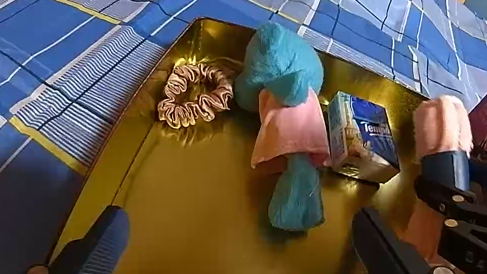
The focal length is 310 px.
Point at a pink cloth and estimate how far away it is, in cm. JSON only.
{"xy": [288, 124], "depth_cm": 19.5}
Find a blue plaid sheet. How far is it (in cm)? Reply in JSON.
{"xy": [42, 23], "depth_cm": 28.0}
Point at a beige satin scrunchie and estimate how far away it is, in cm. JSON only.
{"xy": [195, 96], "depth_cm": 24.1}
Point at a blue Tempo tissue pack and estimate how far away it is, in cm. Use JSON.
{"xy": [363, 139], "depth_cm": 22.8}
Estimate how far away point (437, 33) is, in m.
0.558
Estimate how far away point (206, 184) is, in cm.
21.1
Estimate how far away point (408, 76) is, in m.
0.381
